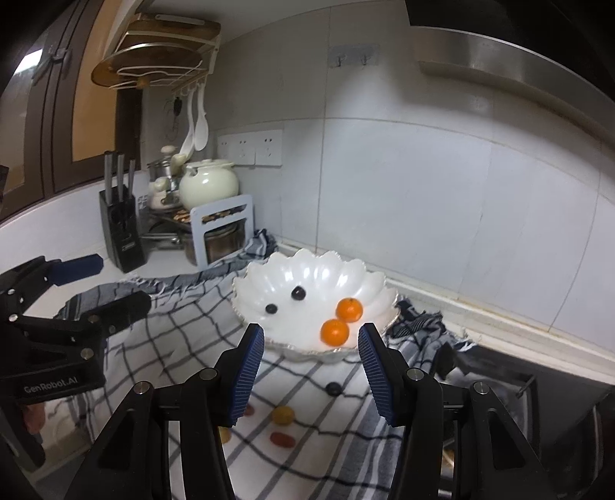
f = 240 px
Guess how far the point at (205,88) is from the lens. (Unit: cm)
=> 55.4 centimeters
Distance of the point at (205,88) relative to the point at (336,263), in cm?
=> 69.4 centimeters
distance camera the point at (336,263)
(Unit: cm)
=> 50.4 centimeters
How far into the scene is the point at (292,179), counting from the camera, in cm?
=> 52.6 centimeters
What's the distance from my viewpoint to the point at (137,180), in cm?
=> 60.7 centimeters
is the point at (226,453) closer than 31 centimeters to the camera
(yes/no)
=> yes
